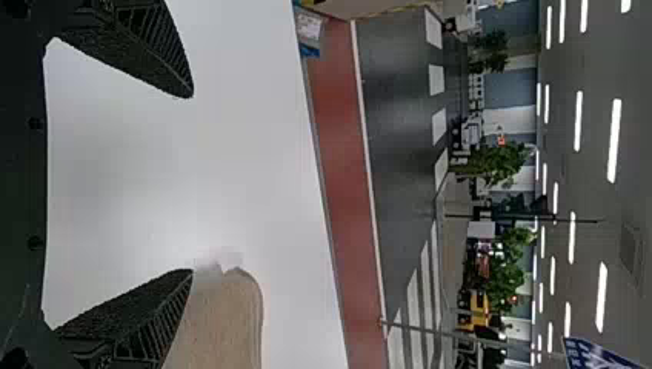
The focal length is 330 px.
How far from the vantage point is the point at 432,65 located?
21.216 ft

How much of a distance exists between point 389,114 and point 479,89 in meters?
10.30

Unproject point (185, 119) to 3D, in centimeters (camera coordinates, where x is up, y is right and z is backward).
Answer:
(5.6, -12.3, -29.0)

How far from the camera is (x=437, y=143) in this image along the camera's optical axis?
6.84 meters

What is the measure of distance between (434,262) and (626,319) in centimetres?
270.0

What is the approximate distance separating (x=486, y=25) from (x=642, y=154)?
370.82 inches

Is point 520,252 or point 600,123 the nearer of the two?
point 600,123

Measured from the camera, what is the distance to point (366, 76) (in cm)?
321.7

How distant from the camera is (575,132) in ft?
23.16

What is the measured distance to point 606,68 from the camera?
538.7 cm

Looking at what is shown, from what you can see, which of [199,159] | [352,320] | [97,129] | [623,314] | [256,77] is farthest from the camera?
[623,314]

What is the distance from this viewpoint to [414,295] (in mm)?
4768

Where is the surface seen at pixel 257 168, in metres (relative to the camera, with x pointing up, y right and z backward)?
(0.016, -0.077, -0.372)

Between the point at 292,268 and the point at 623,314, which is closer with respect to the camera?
the point at 292,268

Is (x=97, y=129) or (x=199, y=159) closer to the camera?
(x=97, y=129)

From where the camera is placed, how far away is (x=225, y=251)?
330 mm

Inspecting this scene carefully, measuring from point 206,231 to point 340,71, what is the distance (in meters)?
2.54

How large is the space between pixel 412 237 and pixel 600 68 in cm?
452.4

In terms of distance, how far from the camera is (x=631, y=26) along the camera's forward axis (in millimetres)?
4508

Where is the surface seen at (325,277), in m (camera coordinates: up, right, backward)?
(-0.145, -0.001, -0.511)

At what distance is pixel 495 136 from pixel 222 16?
1381.2 cm

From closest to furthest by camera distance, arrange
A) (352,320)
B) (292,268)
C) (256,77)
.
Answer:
(256,77), (292,268), (352,320)

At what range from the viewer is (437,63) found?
6.90 metres
